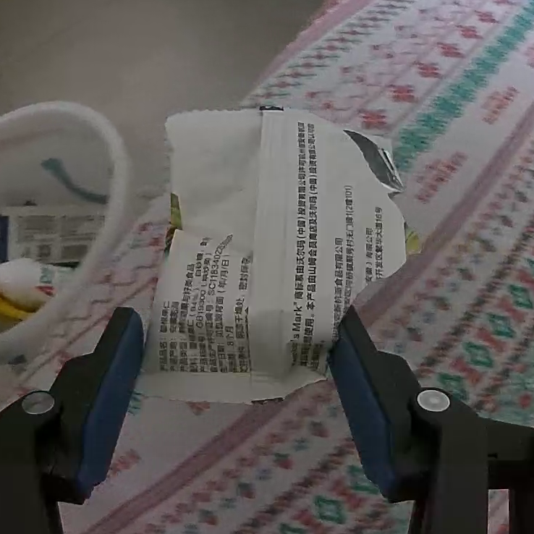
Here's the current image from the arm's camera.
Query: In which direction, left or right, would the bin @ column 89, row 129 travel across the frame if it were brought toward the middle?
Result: right
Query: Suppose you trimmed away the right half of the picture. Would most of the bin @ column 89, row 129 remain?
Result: yes
